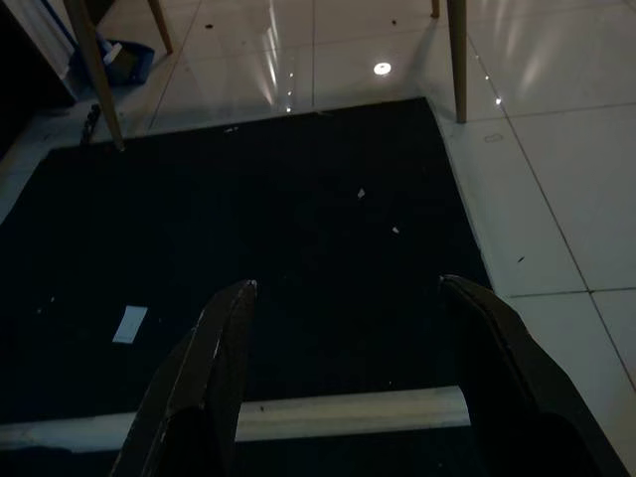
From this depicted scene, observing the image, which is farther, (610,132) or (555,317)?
(610,132)

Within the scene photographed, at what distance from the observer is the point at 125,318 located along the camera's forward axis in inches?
36.52

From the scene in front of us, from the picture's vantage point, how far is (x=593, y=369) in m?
0.719

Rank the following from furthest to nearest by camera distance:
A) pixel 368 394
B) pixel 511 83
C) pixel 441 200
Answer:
pixel 511 83
pixel 441 200
pixel 368 394

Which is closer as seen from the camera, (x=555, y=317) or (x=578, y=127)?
(x=555, y=317)

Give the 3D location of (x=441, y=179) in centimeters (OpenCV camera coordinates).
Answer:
(30.5, -13.9, 102.5)

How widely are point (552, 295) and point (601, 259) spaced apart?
13.7cm

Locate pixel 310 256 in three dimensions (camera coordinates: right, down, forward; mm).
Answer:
(-21, 50, 940)

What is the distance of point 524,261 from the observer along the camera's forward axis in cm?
86.6

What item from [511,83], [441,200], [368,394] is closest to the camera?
[368,394]

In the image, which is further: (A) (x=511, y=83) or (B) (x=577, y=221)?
(A) (x=511, y=83)

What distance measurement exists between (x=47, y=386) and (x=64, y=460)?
0.168m

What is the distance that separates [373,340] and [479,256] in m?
0.300

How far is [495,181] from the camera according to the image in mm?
1004

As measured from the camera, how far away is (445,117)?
1173mm

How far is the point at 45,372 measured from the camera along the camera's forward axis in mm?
889

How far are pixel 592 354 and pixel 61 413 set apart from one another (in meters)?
1.025

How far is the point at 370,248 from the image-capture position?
930 mm

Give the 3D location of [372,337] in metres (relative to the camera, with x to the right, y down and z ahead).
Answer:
(0.103, 0.200, 0.803)

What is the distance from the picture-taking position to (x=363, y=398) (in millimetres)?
752

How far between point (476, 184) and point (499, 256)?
0.212m

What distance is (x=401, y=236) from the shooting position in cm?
93.9

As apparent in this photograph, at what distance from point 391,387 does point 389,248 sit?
30.2 cm
